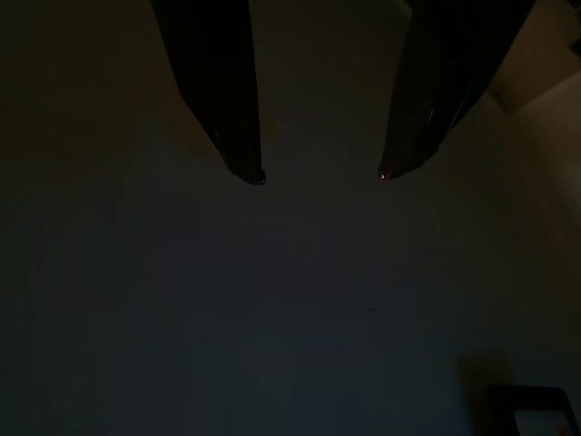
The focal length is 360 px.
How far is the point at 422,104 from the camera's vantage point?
0.258 feet

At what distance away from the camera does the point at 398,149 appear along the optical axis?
0.314 ft

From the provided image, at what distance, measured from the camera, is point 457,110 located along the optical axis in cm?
7.7

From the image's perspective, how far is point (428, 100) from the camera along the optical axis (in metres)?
0.076

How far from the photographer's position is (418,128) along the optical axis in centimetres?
8.2

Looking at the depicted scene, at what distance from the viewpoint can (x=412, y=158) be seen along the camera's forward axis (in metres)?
0.092
